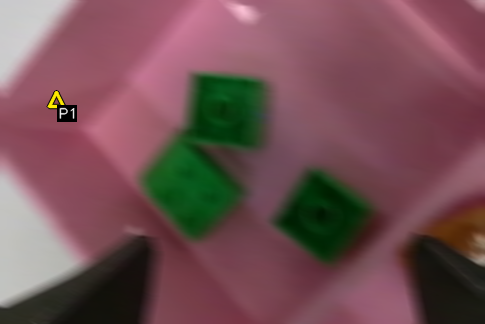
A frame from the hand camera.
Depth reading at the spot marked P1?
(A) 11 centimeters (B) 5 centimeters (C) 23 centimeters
C
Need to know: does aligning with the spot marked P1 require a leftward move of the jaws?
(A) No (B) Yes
B
